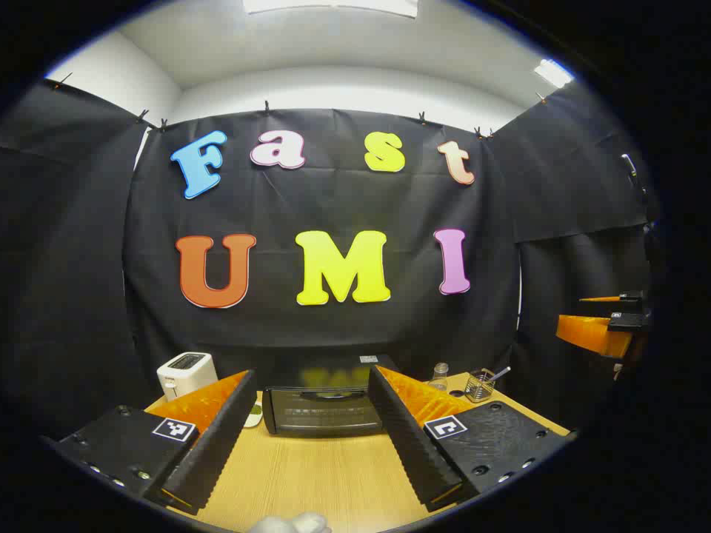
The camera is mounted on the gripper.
Roughly how much farther back than the oven near (x=324, y=408) is the small bottle near (x=439, y=376)?
Roughly 0.102 meters
Does the camera see the spot at pixel (x=436, y=312) from a shorter distance than the white toaster near (x=186, y=372)?
No
How far does the spot at pixel (x=352, y=326) lie from the point of view of this shot?
Roughly 0.788 meters
Along the viewing direction, how far away is the spot at pixel (x=292, y=161)?
Roughly 0.819 meters
What's the length of the vector from the oven near (x=324, y=408) to the white toaster near (x=186, y=372)?
Roughly 0.373 meters
camera to the spot at pixel (x=244, y=244) distance pls
Roughly 0.745 meters
Looking at this photo, what's the depth of the spot at pixel (x=238, y=121)?
Roughly 0.770 meters
Give the depth of the spot at pixel (x=271, y=399) relative to the camera.
Roughly 0.388 meters
